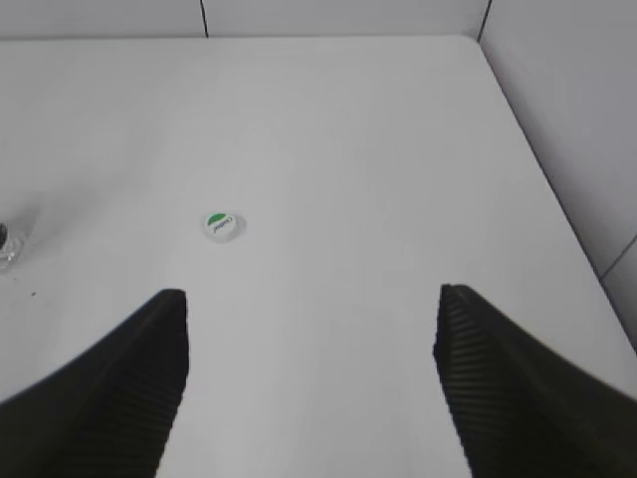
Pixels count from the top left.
Could you work out how far sideways the hand needs to shift to line up with the cap at 223,225? A rough figure will do. Don't use digits.
Answer:
eighty-four millimetres left
How far ahead of your fingertips is the cap at 223,225, counting only the way the gripper faces? A rough figure will do. Don't use digits.
Answer:
three hundred twenty-nine millimetres
